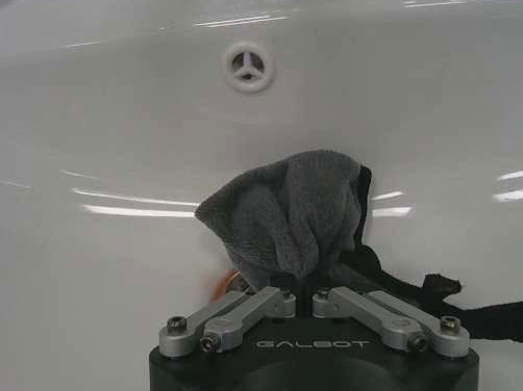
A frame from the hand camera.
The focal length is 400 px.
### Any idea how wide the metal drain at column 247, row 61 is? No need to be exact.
Roughly 3 centimeters

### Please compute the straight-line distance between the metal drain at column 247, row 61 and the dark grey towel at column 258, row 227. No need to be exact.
Roughly 9 centimeters

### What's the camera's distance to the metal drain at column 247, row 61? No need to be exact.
Roughly 21 centimeters

